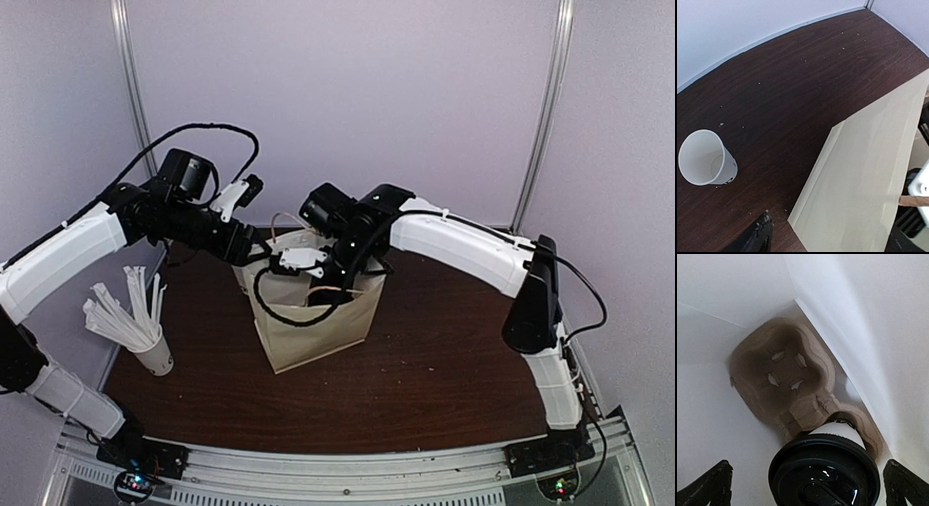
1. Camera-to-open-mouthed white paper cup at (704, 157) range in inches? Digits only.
12
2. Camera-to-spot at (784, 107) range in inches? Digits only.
16
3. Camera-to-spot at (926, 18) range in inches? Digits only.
19
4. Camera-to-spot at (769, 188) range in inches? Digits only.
13
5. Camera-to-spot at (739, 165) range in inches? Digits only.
14
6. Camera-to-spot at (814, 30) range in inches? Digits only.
21
